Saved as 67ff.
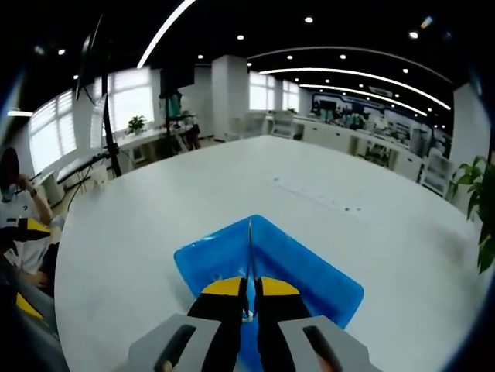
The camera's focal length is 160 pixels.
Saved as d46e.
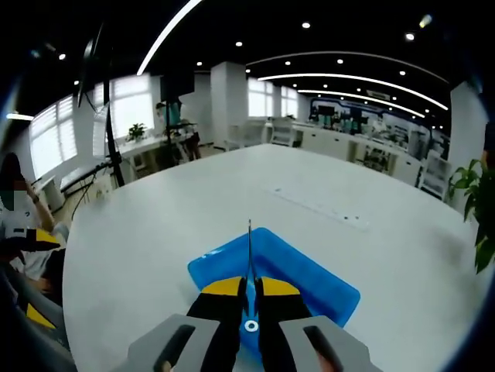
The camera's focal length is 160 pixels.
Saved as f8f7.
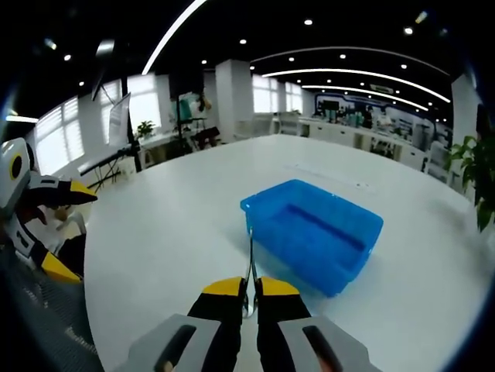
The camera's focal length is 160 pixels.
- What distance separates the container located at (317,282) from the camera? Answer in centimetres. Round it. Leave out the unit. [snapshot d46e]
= 17
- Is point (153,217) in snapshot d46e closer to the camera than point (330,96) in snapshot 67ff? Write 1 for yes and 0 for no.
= 1
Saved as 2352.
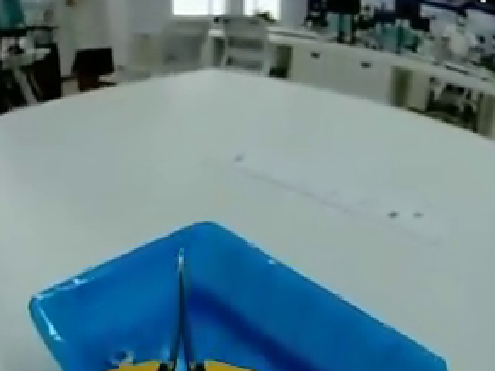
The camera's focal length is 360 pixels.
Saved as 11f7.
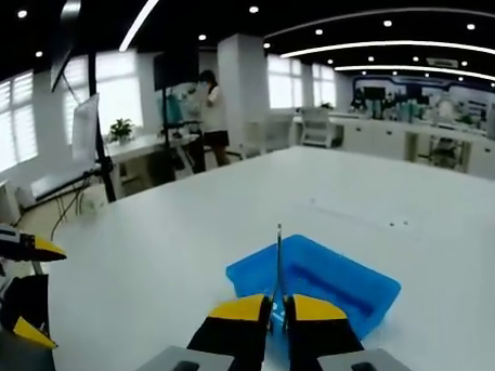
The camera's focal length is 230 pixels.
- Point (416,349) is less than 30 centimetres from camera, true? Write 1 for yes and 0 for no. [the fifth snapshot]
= 1
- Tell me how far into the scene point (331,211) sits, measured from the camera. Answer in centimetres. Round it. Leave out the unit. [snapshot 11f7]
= 47
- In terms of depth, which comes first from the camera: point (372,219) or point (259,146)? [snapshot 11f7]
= point (372,219)
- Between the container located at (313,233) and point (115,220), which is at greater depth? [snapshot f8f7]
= point (115,220)
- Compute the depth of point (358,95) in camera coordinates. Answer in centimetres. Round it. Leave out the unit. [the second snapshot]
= 366
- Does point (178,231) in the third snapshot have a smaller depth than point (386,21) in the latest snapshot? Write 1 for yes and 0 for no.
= 1
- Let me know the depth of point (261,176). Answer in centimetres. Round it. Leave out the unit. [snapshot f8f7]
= 43
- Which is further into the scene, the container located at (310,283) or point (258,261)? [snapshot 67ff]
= point (258,261)
